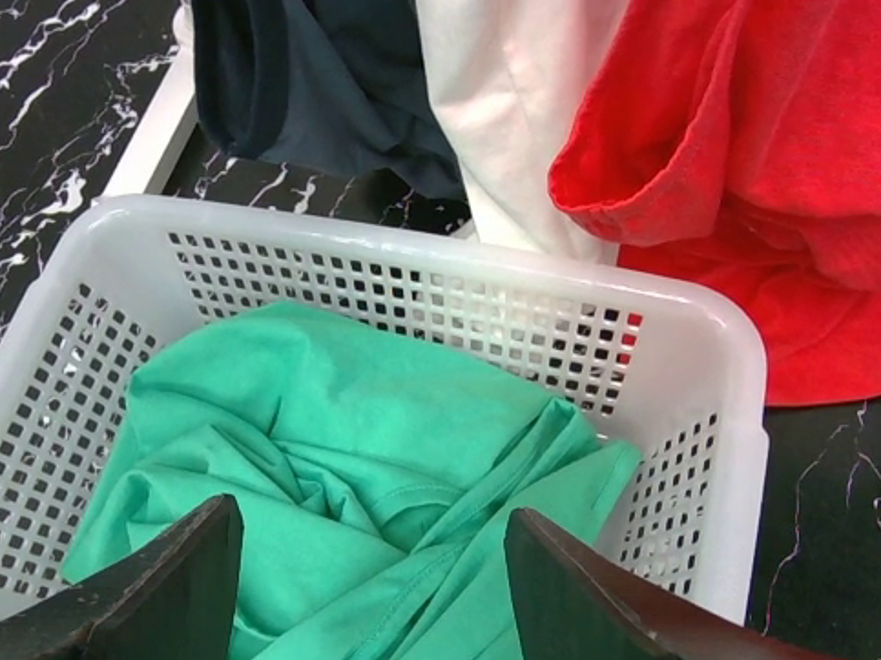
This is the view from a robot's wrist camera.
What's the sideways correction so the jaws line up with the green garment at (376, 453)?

4 mm right

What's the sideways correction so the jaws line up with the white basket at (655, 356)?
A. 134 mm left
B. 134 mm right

B

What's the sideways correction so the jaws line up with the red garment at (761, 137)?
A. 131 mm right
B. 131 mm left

A

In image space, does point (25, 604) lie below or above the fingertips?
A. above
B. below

B

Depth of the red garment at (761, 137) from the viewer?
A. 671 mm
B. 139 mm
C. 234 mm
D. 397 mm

C

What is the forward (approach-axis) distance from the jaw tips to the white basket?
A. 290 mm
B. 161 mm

B

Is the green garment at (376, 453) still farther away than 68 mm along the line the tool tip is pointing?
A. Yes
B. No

A

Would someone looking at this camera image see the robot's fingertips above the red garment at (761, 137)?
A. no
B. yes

A

